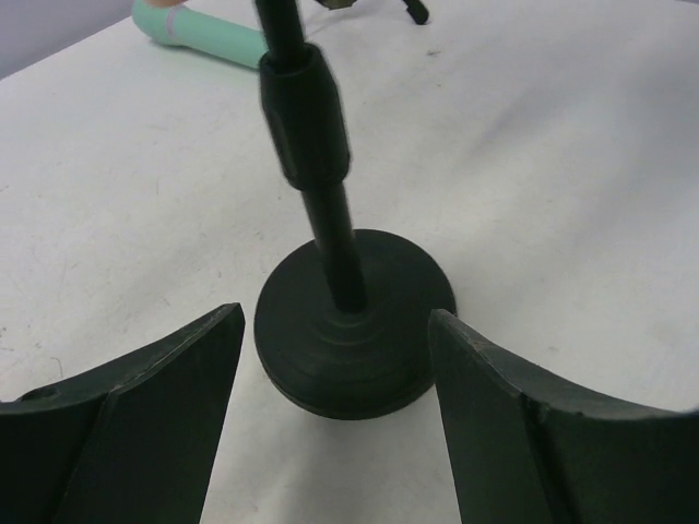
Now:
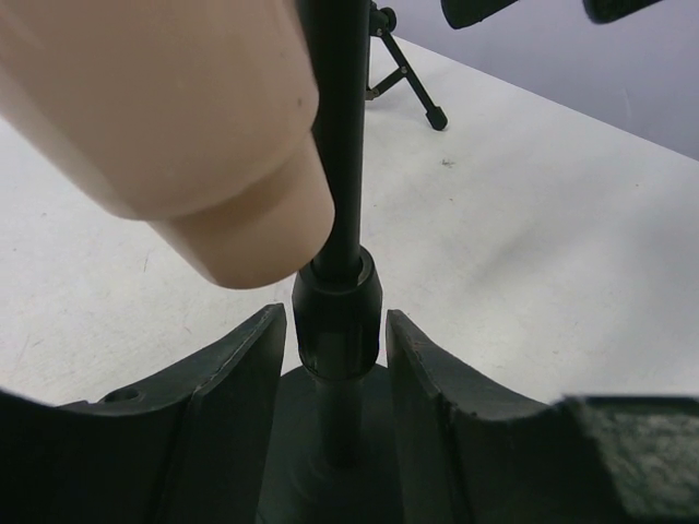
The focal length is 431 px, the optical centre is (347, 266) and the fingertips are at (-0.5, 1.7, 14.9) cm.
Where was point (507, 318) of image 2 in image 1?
[502, 180]
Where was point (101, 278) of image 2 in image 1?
[119, 206]
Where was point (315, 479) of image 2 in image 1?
[333, 327]
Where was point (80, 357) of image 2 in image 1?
[113, 271]
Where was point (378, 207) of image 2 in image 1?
[367, 104]
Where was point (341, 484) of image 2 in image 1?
[356, 327]
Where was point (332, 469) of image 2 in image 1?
[346, 315]
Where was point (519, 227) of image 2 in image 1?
[510, 99]
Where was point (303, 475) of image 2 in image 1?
[322, 326]
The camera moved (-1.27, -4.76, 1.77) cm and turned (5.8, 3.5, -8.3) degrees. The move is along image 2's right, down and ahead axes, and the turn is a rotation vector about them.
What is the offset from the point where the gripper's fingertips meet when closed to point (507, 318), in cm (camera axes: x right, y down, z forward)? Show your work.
Match in image 1: (502, 180)
Lens distortion: small
Without the rotation = (502, 180) rotated by (-5.8, -3.5, 8.3) degrees = (479, 246)
Shift in y = 246 - 318 = -72 px
Pixels from centre = 246 - 266 = -20 px
Depth = (focal length * move down - pixels from centre * move ahead) / shift = (431 * (-4.76) - (-20) * 1.77) / (-72) = (-2051.56 - (-35.4)) / (-72) = -2016.16 / (-72) = 28.0 cm
Right of the camera = (x - centre x) * depth / focal length = (507 - 347) * 28.0 / 431 = 10.4 cm
Down from the camera = (y - centre y) * depth / focal length = (318 - 266) * 28.0 / 431 = 3.4 cm
Offset = (right, down, depth) - fingertips = (10.4, 3.4, 28.0) - (-0.5, 1.7, 14.9) = (10.9, 1.7, 13.1) cm
Between the fingers? no
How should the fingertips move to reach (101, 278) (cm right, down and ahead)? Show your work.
Match in image 1: (119, 206)
Lens distortion: small
Without the rotation = (119, 206) rotated by (-5.8, -3.5, 8.3) degrees = (96, 214)
Shift in y = 214 - 278 = -64 px
Pixels from centre = 214 - 266 = -52 px
Depth = (focal length * move down - pixels from centre * move ahead) / shift = (431 * (-4.76) - (-52) * 1.77) / (-64) = (-2051.56 - (-92.04)) / (-64) = -1959.52 / (-64) = 30.6 cm
Right of the camera: about -17.7 cm
Down from the camera: about 0.9 cm
Offset = (right, down, depth) - fingertips = (-17.7, 0.9, 30.6) - (-0.5, 1.7, 14.9) = (-17.2, -0.8, 15.7) cm
Between the fingers? no
